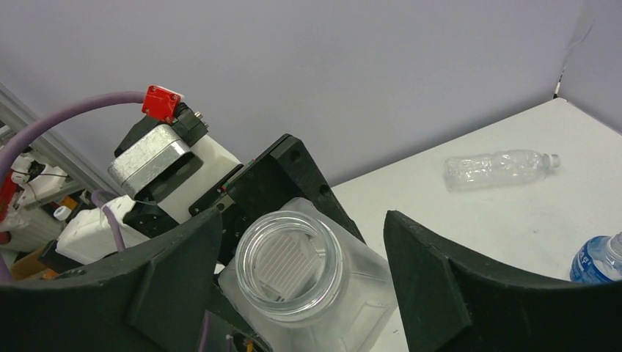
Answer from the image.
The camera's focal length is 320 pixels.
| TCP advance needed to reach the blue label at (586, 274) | 0.074 m. |
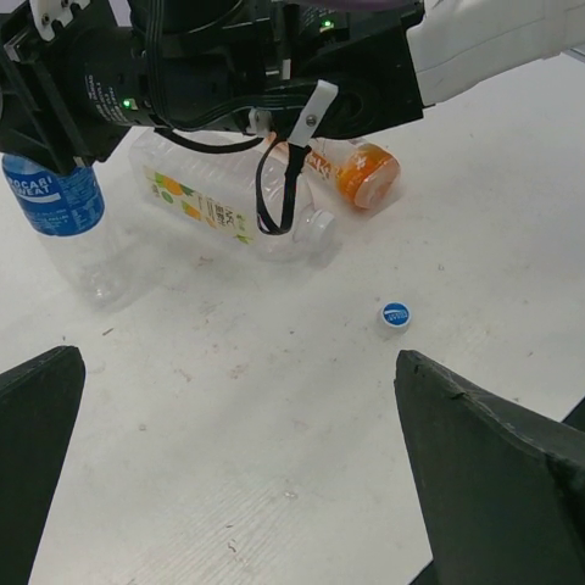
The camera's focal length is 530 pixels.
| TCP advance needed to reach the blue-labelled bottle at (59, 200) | 0.230 m. |
